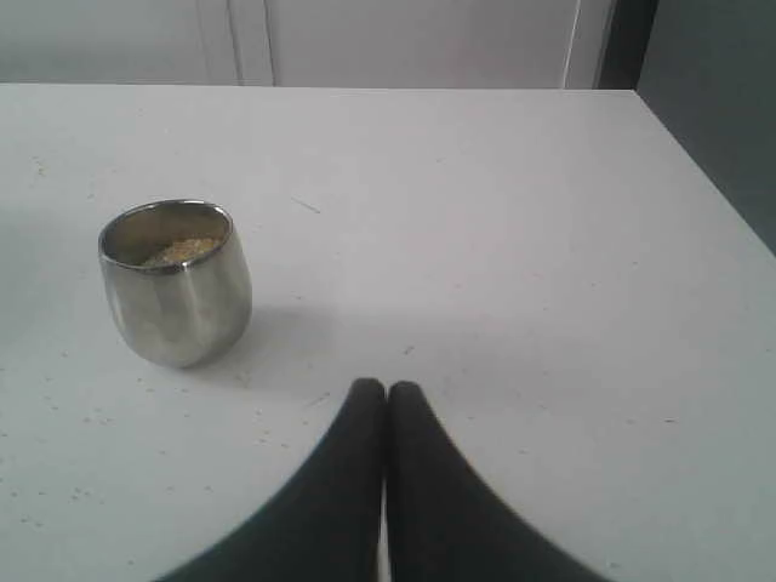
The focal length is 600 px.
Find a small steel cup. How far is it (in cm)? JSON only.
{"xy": [178, 312], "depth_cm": 30.6}
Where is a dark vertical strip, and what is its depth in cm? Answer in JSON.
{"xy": [628, 33], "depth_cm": 82.1}
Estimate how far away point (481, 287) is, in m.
0.398
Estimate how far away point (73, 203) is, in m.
0.499
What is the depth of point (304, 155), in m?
0.569
